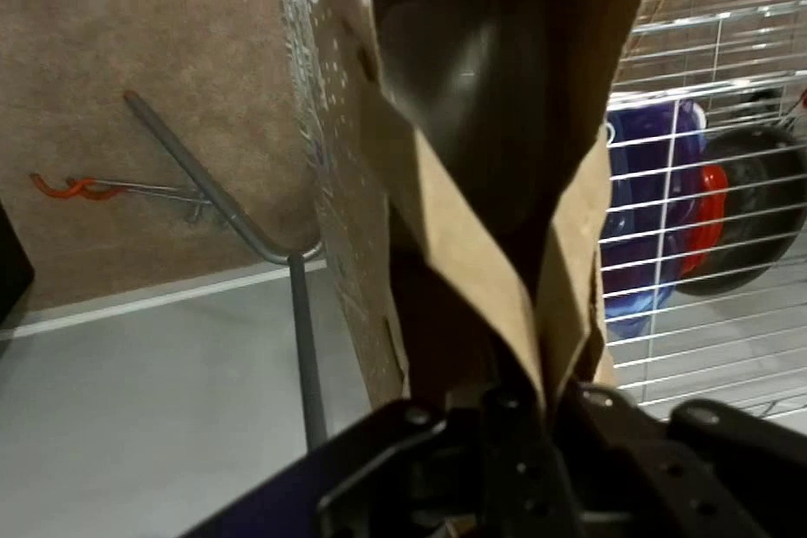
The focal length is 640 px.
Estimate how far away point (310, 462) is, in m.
0.107
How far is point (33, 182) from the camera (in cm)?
142.0
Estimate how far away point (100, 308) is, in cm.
154.5
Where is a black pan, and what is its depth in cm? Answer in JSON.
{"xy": [761, 200], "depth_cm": 90.2}
